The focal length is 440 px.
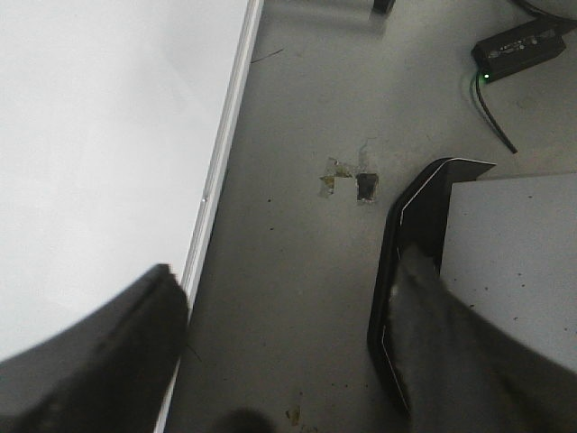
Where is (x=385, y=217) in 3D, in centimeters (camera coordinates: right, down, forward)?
(22.1, 4.9, 101.5)

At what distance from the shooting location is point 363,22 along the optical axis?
1096 millimetres

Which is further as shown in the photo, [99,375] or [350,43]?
[350,43]

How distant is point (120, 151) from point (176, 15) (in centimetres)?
11.5

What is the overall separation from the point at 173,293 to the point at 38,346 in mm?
35

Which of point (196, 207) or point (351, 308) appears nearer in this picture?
point (196, 207)

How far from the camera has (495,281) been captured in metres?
0.65

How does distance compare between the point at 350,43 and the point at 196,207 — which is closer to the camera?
the point at 196,207

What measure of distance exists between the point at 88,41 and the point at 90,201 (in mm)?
104

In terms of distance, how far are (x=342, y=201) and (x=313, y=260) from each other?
0.497ft

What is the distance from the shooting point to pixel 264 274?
3.325 feet

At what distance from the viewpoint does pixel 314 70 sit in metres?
1.08

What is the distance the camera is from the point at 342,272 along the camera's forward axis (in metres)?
1.00

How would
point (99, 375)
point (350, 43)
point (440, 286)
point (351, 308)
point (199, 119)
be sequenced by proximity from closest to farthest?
1. point (99, 375)
2. point (440, 286)
3. point (199, 119)
4. point (351, 308)
5. point (350, 43)

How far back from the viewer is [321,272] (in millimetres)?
1005

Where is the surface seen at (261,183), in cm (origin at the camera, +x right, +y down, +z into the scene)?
(-6.5, -3.1, 105.1)

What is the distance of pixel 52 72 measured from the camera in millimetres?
274

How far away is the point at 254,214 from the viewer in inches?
40.95

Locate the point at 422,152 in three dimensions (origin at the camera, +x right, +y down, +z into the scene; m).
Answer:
(0.310, -0.102, 1.033)

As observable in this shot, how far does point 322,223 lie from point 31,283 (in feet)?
2.58

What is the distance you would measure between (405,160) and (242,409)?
665mm

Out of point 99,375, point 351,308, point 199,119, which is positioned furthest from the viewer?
point 351,308

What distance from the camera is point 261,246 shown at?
1026 mm
